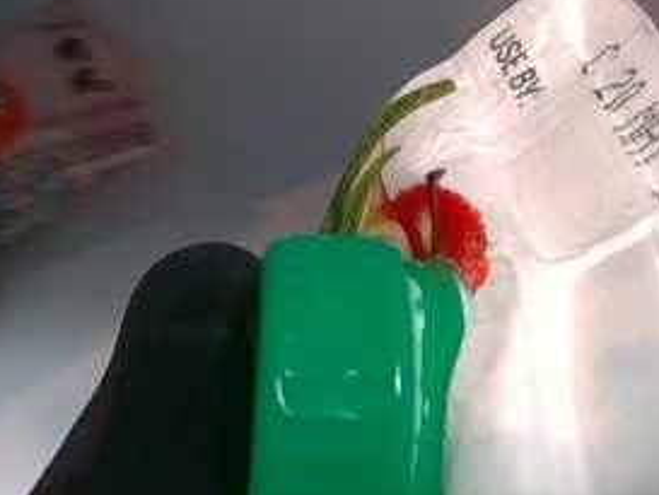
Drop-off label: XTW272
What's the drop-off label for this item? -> The drop-off label is XTW272.
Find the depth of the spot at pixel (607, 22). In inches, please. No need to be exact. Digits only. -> 3
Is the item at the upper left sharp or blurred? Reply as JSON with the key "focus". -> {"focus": "blurred"}
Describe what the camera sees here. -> A glossy green piece and a dark rounded shape fill the lower part of the view, in front of a white packet with printed text and a red and green picture. A blurry pinkish printed item sits at the upper left on a grey surface.
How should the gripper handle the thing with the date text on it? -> Grip it gently, since it looks like thin, flexible packaging that could crush or tear.
